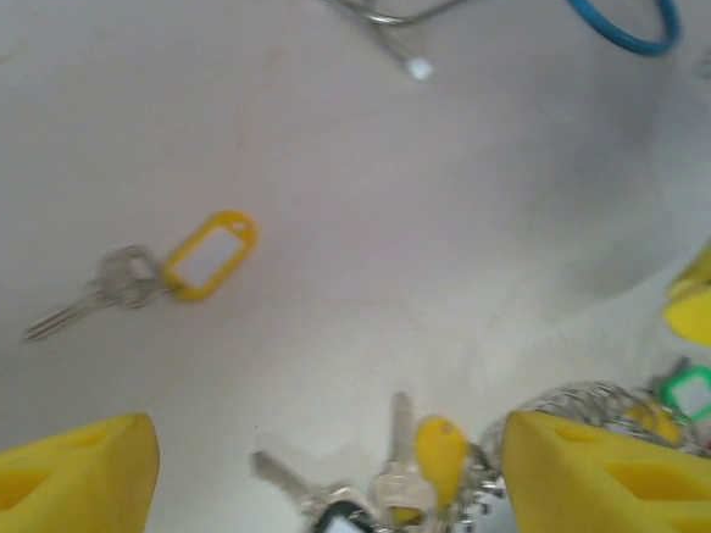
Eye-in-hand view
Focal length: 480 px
Q1. sideways offset the yellow tag at x=207, y=256 vs gripper
A1. 0.050 meters to the left

Q2. Looking at the gripper, is the blue stethoscope at x=420, y=67 off to its left or its right?
A2. right

Q3. How far is the yellow tag at x=207, y=256 in front of your fingers, counting only the direction they point?
A3. 0.114 meters

Q4. Gripper-frame vertical error to the blue stethoscope at x=420, y=67?
A4. 0.052 meters up

Q5. to reach the silver key at x=127, y=281 do the jaws go right?
A5. no

